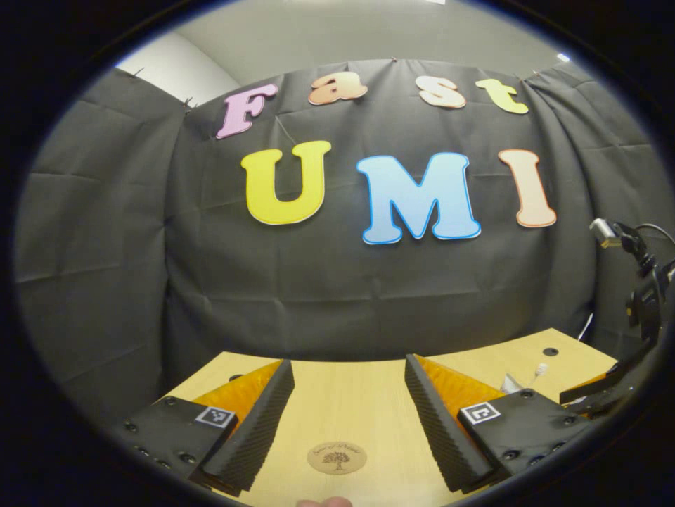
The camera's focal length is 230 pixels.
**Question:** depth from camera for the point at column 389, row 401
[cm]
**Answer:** 39.7 centimetres.

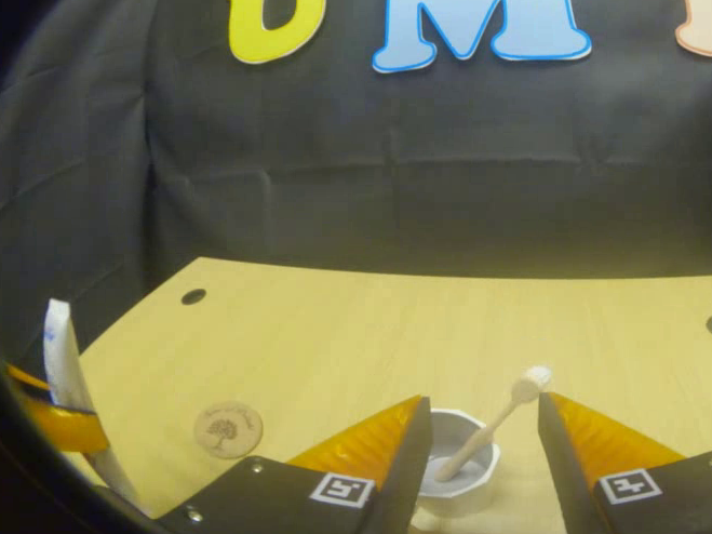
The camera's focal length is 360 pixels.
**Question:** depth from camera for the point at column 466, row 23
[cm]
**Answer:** 38.2 centimetres.

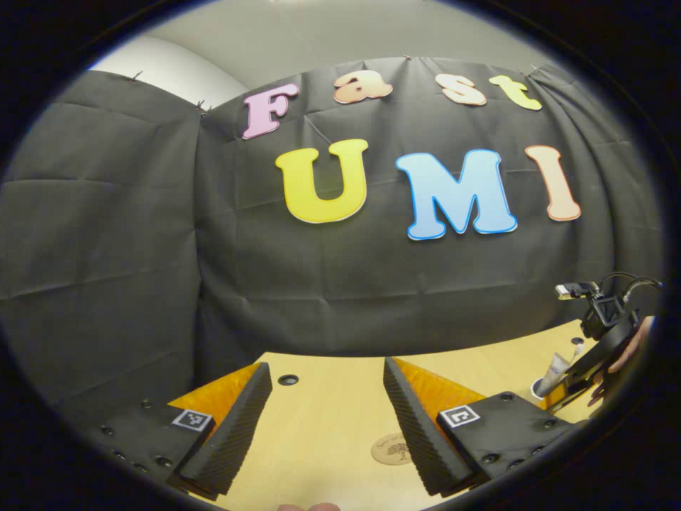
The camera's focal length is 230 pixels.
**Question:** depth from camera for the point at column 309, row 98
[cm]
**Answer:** 92.5 centimetres.

